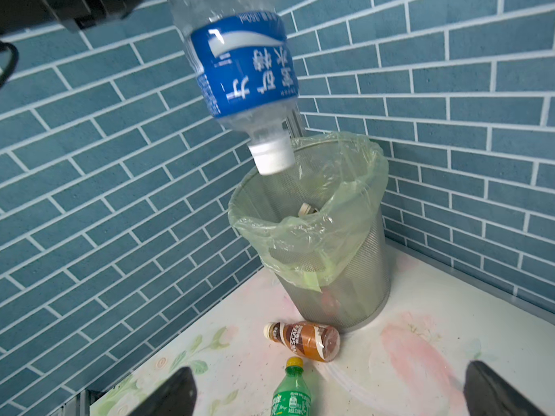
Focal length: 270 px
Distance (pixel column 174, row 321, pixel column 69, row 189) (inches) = 14.7
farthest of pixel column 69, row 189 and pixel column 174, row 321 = pixel column 174, row 321
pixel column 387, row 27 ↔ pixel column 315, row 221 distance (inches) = 12.7
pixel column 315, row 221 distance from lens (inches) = 12.9
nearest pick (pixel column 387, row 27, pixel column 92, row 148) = pixel column 387, row 27
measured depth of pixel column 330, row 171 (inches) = 22.9
